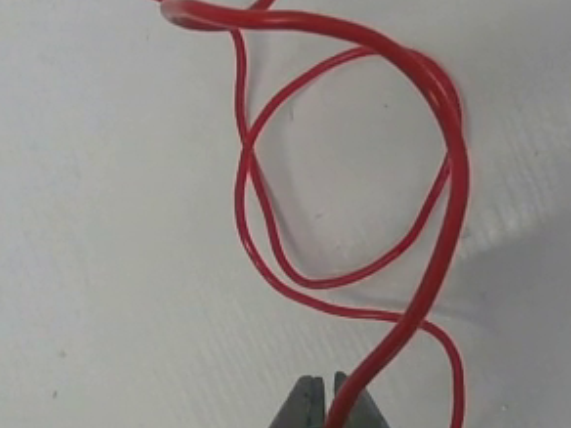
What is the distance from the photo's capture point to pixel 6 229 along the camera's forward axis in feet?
0.94

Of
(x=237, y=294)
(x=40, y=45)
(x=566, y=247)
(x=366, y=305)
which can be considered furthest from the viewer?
(x=40, y=45)

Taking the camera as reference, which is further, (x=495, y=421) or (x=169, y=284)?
(x=169, y=284)

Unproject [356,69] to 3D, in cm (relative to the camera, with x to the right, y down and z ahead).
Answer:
(2.1, -4.1, 22.2)

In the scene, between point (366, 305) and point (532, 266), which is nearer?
point (532, 266)

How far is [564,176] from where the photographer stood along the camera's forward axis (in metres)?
0.20

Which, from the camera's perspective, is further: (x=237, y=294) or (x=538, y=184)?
(x=237, y=294)

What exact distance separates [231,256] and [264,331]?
2.6 centimetres

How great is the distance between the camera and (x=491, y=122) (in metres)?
0.20

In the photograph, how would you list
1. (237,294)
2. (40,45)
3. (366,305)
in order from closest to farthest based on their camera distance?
(366,305) → (237,294) → (40,45)

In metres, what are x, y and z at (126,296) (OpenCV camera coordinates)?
(-0.055, 0.029, 0.266)

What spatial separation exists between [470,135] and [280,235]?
0.214 ft

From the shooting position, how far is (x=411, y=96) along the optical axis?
0.21 metres

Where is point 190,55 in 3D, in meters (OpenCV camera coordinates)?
(-0.029, -0.048, 0.246)

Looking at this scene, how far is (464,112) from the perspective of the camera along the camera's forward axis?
20.8cm

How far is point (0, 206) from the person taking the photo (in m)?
0.29

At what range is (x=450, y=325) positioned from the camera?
0.21m

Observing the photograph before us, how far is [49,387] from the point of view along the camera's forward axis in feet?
0.94

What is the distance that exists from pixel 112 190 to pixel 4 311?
0.07m

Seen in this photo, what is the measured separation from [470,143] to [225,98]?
78 mm

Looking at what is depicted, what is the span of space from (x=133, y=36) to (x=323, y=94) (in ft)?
0.23

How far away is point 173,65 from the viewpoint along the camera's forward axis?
0.25 metres

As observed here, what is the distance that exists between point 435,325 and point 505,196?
0.137 ft
